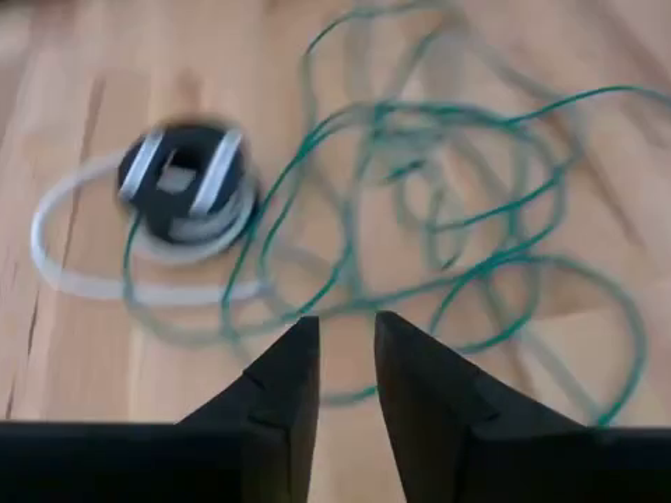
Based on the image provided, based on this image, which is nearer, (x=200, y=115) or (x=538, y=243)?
(x=538, y=243)

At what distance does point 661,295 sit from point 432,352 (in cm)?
17.8

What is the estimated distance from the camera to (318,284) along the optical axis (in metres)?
0.221

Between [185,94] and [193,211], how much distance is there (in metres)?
0.127

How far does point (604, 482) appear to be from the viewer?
1.45 inches

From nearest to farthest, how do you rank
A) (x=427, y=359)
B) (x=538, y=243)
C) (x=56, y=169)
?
(x=427, y=359) < (x=538, y=243) < (x=56, y=169)

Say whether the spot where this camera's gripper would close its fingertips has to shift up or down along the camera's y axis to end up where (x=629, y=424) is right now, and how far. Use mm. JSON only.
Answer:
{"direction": "down", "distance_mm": 48}

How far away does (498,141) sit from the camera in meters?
0.255

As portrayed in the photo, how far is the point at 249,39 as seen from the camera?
0.317m

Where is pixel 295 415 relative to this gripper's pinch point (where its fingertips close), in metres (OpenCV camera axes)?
(-0.009, 0.002, -0.050)

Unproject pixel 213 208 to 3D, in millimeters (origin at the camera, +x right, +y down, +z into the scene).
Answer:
(-57, -20, 209)

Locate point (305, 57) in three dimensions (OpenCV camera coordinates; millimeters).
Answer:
(-21, -129, 302)

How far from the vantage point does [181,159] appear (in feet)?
0.742

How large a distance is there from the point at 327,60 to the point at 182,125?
0.115 metres

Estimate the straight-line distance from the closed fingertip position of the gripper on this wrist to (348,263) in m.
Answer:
0.117

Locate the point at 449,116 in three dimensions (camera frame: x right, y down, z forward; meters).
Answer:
(0.066, -0.078, 0.267)

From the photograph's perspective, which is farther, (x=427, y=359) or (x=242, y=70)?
(x=242, y=70)

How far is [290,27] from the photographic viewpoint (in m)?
0.320

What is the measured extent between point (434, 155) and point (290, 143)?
8.3 cm

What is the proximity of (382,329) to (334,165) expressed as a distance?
0.563 ft

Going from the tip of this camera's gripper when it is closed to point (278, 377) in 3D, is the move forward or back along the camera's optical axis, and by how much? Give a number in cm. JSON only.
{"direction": "back", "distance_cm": 4.0}

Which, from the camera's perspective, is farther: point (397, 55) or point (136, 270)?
point (397, 55)

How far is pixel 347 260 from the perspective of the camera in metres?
0.226

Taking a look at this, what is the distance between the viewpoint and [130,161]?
0.740 ft

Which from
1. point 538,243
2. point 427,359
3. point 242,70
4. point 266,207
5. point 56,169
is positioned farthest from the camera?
point 242,70

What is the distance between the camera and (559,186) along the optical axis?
0.780 feet

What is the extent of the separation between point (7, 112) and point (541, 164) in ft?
1.142
